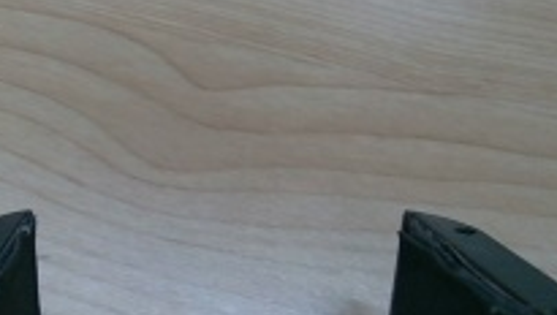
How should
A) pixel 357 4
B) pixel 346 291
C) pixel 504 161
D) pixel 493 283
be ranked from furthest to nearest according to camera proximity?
pixel 357 4 > pixel 504 161 > pixel 346 291 > pixel 493 283

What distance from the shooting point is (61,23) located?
0.510ft

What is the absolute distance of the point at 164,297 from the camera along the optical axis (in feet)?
0.390

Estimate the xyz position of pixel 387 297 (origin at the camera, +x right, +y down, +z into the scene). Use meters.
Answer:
(0.022, 0.029, 0.125)

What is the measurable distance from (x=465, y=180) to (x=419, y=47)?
1.52 inches

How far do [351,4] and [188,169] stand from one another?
66mm

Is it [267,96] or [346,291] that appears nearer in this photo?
[346,291]

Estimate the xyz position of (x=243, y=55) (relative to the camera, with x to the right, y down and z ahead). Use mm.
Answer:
(-10, -26, 154)

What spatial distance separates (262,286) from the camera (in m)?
0.123

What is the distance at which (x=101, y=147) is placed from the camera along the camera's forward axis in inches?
5.37

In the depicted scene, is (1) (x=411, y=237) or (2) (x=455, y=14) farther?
(2) (x=455, y=14)

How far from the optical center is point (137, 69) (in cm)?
14.9

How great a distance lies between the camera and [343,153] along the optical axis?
0.466 feet

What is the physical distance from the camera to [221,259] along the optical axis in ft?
0.410

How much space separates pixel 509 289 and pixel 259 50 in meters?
0.097

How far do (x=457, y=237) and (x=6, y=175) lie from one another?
0.097 metres

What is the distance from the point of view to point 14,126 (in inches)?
5.39

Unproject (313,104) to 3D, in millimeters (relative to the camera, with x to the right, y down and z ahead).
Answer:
(8, -12, 149)

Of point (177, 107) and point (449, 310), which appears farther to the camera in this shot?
point (177, 107)

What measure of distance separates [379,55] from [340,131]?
0.026 meters

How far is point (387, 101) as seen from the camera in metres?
0.151

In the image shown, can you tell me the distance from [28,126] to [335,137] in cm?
7.4

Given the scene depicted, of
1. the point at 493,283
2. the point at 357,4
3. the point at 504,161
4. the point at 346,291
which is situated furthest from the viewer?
the point at 357,4
